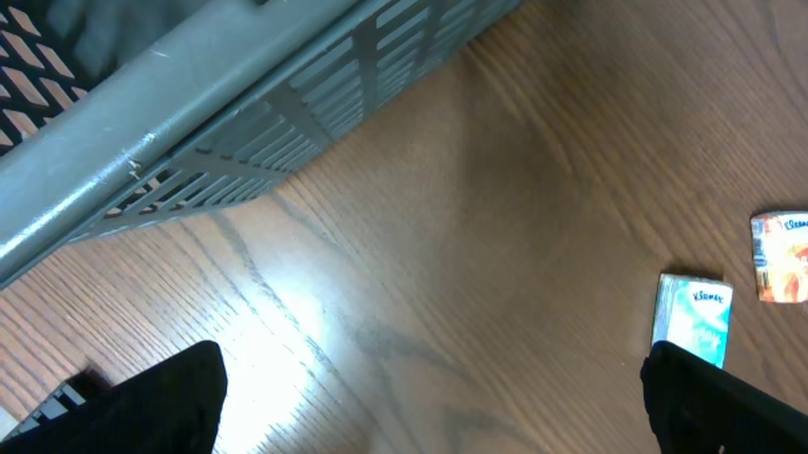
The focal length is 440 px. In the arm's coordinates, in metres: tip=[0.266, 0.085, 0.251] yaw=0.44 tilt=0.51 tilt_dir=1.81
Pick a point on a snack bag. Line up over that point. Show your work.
Snack bag: at (791, 233)
Spot straight below the gripper: (393, 269)
Offset right in the image ≈ 0.326 m
Offset up in the image ≈ 0.033 m
Image right, in the arm's axes = (cos(yaw), sin(yaw)) = (cos(0.44), sin(0.44)) = (0.905, 0.426)
Image up, in the arm's axes = (-sin(yaw), cos(yaw)) = (-0.426, 0.905)
Move = offset right · image right + offset up · image up = 0.326 · (0.905, 0.426) + 0.033 · (-0.426, 0.905) = (0.281, 0.169) m
New position = tip + move = (0.266, 0.085) + (0.281, 0.169) = (0.547, 0.254) m
Distance to move = √(0.281² + 0.169²) = 0.328 m
Lined up already (within 0.02 m)? 0.328 ≥ 0.02, so no
